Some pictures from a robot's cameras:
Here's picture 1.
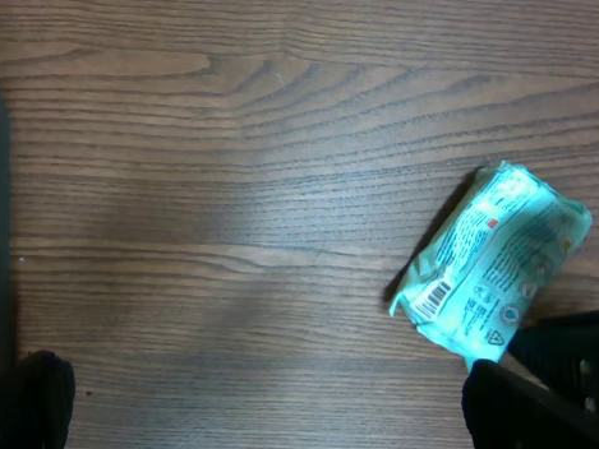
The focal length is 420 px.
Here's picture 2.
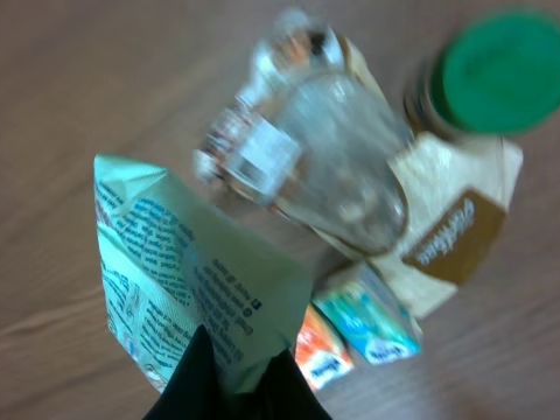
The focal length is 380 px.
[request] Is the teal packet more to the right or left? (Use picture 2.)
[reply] right
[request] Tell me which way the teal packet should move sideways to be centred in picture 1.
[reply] left
